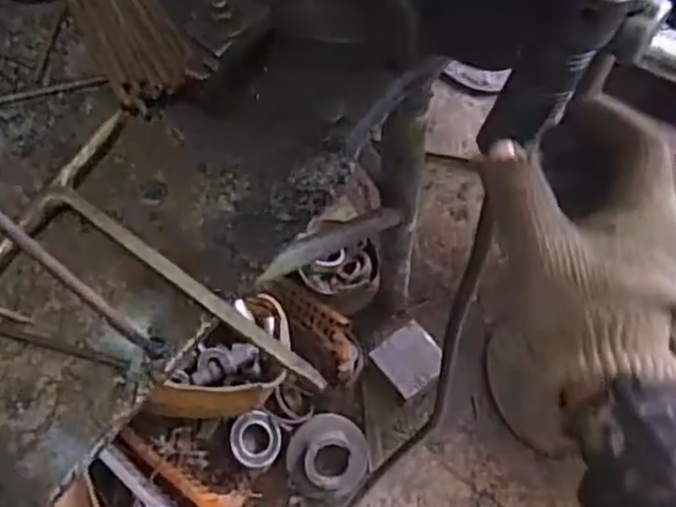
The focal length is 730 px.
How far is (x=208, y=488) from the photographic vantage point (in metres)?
1.168

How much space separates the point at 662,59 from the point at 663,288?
51.43 inches

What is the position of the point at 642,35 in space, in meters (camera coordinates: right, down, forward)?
(0.149, -0.107, 0.362)

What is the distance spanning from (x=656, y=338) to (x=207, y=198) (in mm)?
273

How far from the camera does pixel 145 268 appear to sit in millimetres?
442

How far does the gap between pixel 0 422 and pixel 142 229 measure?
140mm

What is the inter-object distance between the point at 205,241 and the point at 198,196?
0.034 m

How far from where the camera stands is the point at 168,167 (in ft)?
1.576

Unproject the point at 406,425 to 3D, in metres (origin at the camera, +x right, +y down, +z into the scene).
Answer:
(0.115, 0.293, 1.254)

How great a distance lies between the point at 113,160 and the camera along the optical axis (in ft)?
1.566

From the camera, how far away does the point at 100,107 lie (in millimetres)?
503

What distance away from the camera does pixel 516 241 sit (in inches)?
13.37

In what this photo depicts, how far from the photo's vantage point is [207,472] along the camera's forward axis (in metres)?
1.193

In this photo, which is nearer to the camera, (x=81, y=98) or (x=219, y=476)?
(x=81, y=98)

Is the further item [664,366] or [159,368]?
[159,368]

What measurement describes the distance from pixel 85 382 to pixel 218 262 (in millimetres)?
104

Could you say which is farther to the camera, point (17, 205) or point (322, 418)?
point (322, 418)

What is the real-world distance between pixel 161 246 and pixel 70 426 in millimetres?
118

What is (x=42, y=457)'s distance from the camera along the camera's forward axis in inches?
16.01

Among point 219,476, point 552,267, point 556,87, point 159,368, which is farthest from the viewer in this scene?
point 219,476

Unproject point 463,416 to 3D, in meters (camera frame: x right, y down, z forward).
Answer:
(0.216, 0.282, 1.279)

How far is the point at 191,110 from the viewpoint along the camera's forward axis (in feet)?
1.588

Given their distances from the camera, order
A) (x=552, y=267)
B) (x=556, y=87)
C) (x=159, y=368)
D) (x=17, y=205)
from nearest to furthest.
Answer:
(x=552, y=267)
(x=556, y=87)
(x=159, y=368)
(x=17, y=205)
